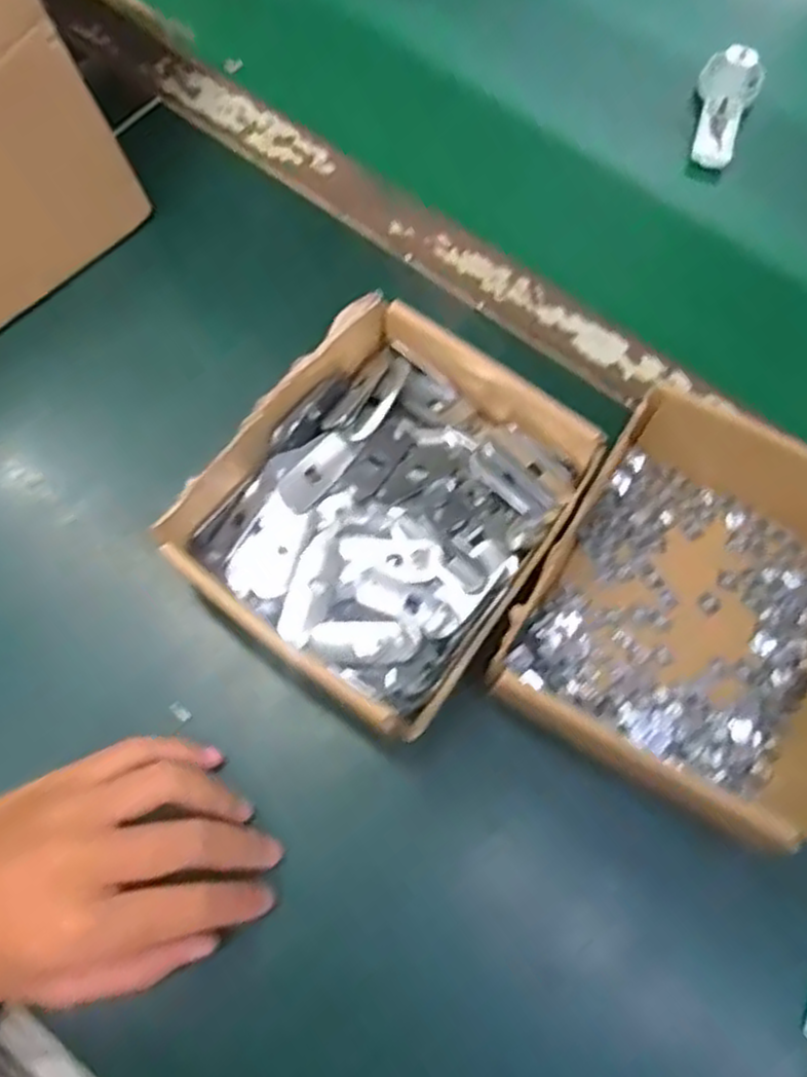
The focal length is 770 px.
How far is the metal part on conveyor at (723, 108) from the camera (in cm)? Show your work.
Opposite edges: (743, 45), (695, 165)
True size: about 8.5 cm
Apparent size = sqrt((743 - 695)^2 + (165 - 45)^2) = 129 px
Distance from the camera = focal length * true size / apparent size = 770 * 8.5 / 129 = 50.7 cm
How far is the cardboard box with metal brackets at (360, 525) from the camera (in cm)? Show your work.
Opposite edges: (485, 354), (268, 654)
True size: about 17.6 cm
Apparent size = sqrt((485 - 268)^2 + (654 - 354)^2) = 370 px
Distance from the camera = focal length * true size / apparent size = 770 * 17.6 / 370 = 36.6 cm
